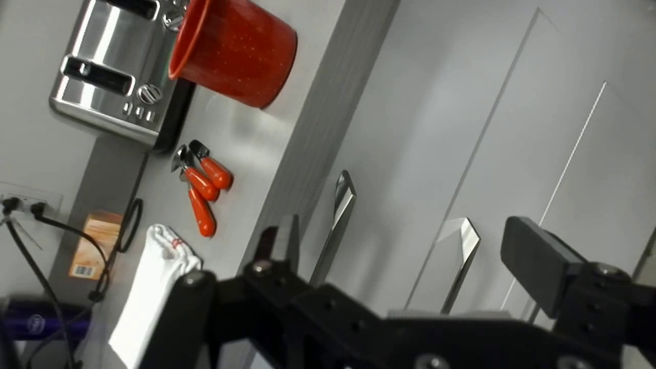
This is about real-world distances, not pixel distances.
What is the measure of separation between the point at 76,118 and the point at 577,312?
650 millimetres

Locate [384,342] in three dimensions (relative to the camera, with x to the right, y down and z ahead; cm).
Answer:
(1.2, 3.4, 8.0)

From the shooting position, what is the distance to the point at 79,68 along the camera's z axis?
546 mm

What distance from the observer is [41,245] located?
84.0 cm

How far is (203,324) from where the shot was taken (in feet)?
0.297

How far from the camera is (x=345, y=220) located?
337mm

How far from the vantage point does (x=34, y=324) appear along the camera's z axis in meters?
0.859

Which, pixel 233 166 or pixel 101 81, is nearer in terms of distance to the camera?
pixel 233 166

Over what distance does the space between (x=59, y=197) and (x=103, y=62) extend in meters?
0.417

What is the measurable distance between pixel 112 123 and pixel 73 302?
0.551 metres

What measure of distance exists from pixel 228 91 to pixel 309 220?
5.21 inches

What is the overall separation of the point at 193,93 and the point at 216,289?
57.2cm

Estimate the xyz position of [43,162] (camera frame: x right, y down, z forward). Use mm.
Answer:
(-594, -47, 787)

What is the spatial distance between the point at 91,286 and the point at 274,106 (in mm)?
819

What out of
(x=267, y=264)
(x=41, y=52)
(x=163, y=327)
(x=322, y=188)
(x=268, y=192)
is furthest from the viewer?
(x=41, y=52)

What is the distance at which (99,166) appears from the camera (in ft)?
2.779

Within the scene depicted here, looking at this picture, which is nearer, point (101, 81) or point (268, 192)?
point (268, 192)

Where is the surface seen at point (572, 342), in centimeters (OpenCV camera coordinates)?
(5.1, 3.3, 7.9)

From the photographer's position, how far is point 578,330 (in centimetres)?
8.5

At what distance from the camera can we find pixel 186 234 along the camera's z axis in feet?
1.431

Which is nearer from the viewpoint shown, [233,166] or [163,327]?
[163,327]

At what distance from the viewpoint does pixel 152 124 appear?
59.2 cm

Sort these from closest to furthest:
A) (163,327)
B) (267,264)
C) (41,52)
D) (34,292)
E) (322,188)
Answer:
(163,327) → (267,264) → (322,188) → (41,52) → (34,292)
